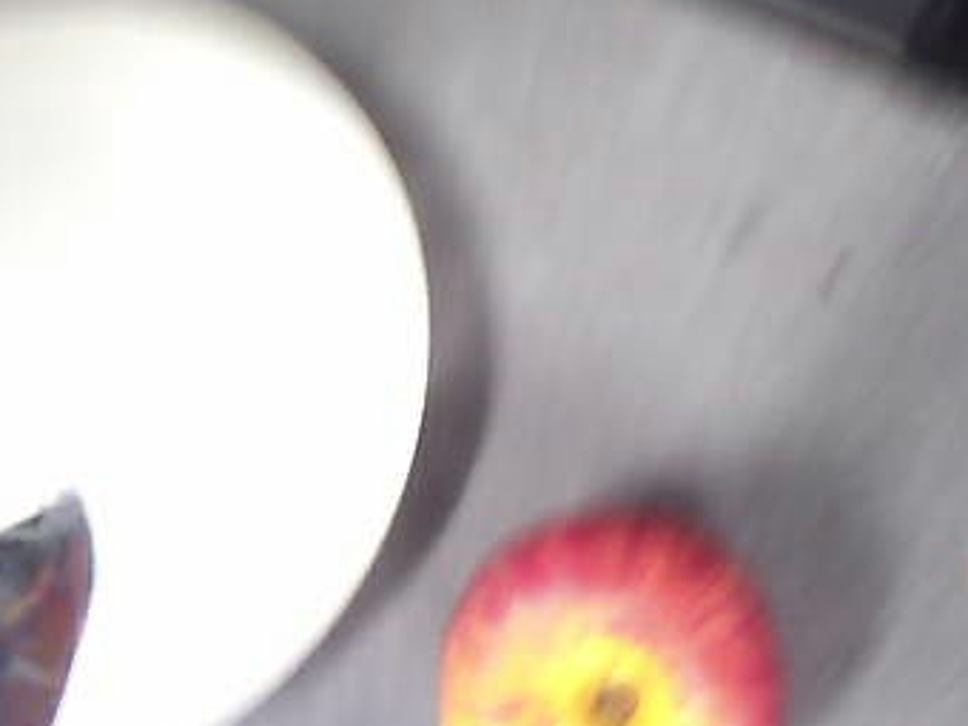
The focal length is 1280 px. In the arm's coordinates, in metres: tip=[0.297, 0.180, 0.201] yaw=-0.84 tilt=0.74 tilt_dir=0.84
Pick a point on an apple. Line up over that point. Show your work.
Apple: pixel (613, 701)
Spot straight below the gripper: (596, 643)
Offset right in the picture ~ 0.003 m
Offset up in the picture ~ -0.010 m
Picture right, in the arm's axes = (cos(yaw), sin(yaw)) = (cos(-0.84), sin(-0.84)) = (0.667, -0.745)
Picture up, in the arm's axes = (-sin(yaw), cos(yaw)) = (0.745, 0.667)
Move = offset right * picture right + offset up * picture up = 0.003 * (0.667, -0.745) + (-0.010) * (0.745, 0.667) = (-0.005, -0.009) m
Goal = tip + move = (0.297, 0.180) + (-0.005, -0.009) = (0.292, 0.171) m
Length of the move = sqrt((-0.005)**2 + (-0.009)**2) = 0.010 m
Lined up before moving (within 0.02 m)? 0.010 < 0.02, so yes
